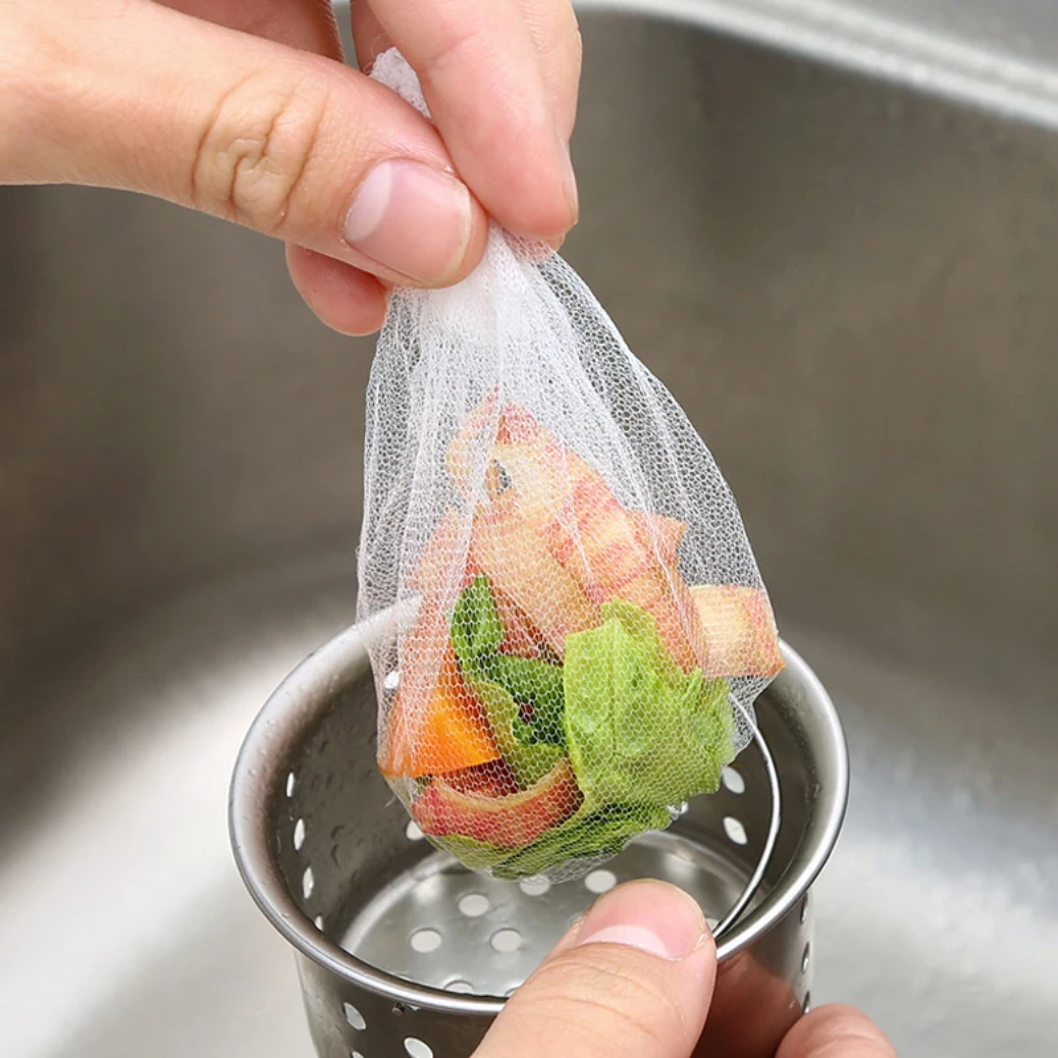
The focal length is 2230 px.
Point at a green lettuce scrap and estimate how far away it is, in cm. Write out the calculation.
Pixel: (597, 725)
Opposite edges: (454, 648), (710, 791)
Apparent size = √((710 - 454)² + (791 - 648)²) = 293 px
Real size ≈ 3.6 cm
Distance = focal length × real size / apparent size = 2230 × 3.6 / 293 = 27.4 cm
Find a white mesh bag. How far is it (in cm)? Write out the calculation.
Pixel: (544, 574)
Opposite edges: (392, 52), (597, 858)
Apparent size = √((597 - 392)² + (858 - 52)²) = 832 px
Real size ≈ 10.3 cm
Distance = focal length × real size / apparent size = 2230 × 10.3 / 832 = 27.6 cm
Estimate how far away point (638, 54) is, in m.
0.378
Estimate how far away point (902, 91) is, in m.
0.356
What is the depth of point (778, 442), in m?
0.390
